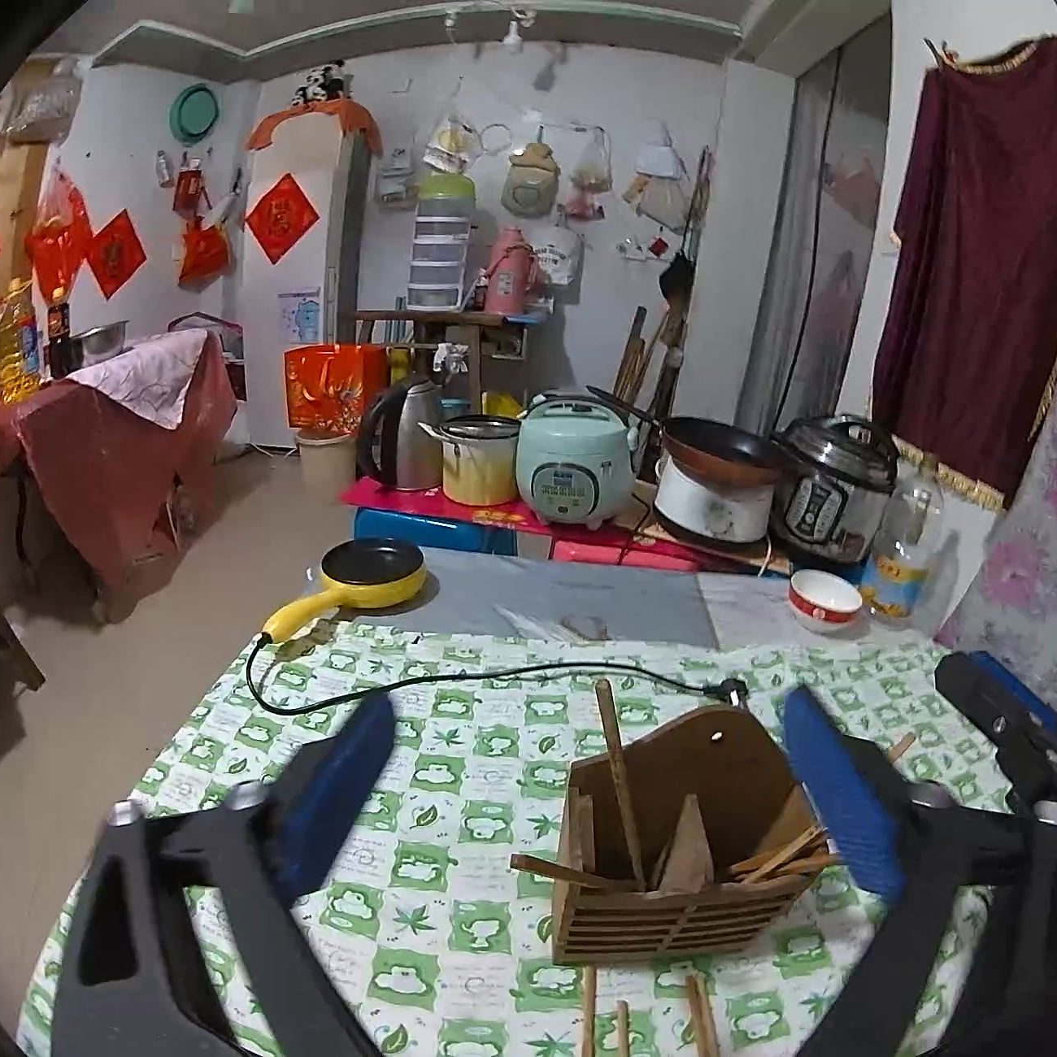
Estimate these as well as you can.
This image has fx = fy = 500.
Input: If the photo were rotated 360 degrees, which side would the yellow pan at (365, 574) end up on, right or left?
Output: left
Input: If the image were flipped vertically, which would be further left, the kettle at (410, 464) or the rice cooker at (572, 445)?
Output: the kettle
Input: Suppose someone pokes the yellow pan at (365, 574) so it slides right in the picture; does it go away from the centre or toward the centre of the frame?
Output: toward the centre
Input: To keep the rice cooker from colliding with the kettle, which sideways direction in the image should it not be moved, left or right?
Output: left
